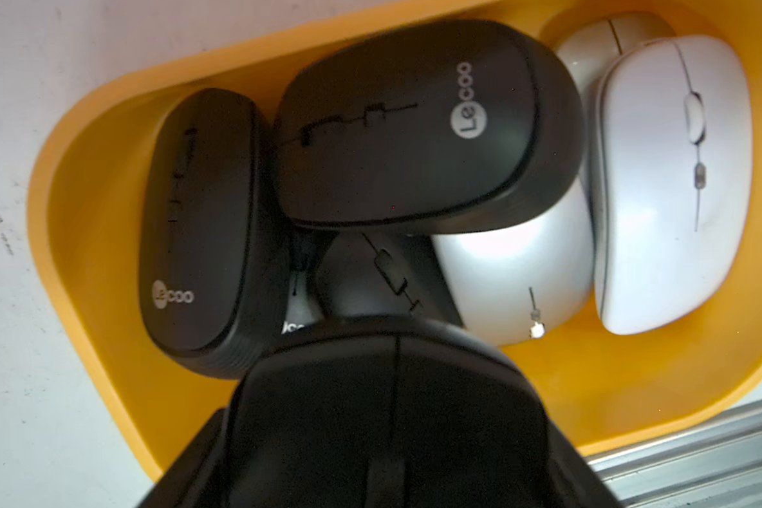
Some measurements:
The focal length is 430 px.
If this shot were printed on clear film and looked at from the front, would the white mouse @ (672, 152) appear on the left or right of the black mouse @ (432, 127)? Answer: right
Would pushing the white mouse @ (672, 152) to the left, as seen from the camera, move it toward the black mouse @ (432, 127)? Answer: yes
